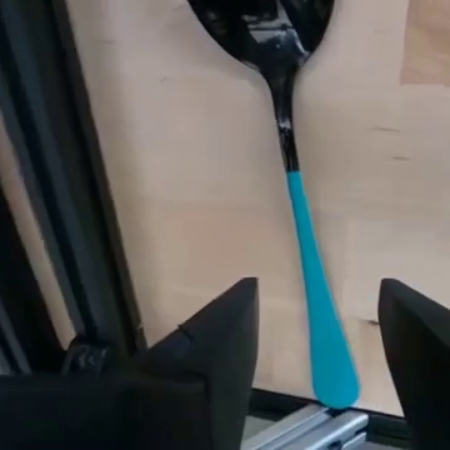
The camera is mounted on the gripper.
If a gradient fades the image to black at its top edge, which of the spoon seen at (268, 31) or the teal handle seen at (335, 381) would be dimmed more?
the spoon
If they were exactly equal in size, which would fill less of the frame: the spoon seen at (268, 31) or the teal handle seen at (335, 381)?
the teal handle
If the camera focused exactly on the spoon seen at (268, 31), would the teal handle seen at (335, 381) be blurred because it lies in front of the focus or behind the focus?
behind the focus
